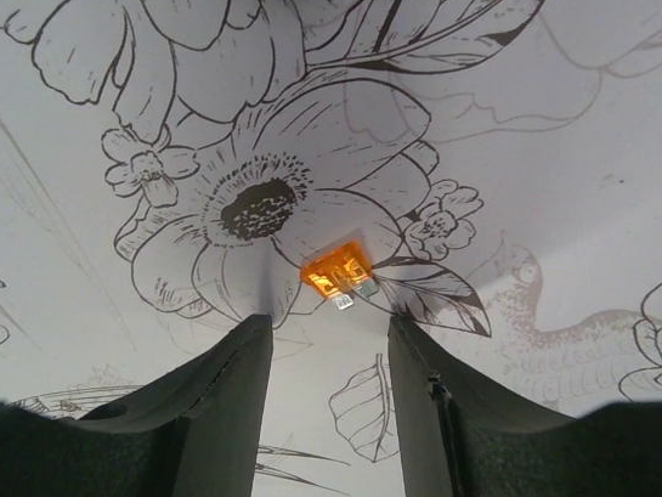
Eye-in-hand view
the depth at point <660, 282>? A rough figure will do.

Looks like 14 cm.

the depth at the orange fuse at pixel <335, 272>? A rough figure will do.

Looks like 14 cm.

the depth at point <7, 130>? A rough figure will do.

Looks like 12 cm.

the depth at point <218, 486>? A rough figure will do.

Looks like 8 cm.

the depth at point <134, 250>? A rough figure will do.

Looks like 14 cm.

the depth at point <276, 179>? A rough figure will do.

Looks like 13 cm.

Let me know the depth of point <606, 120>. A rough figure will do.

Approximately 11 cm.

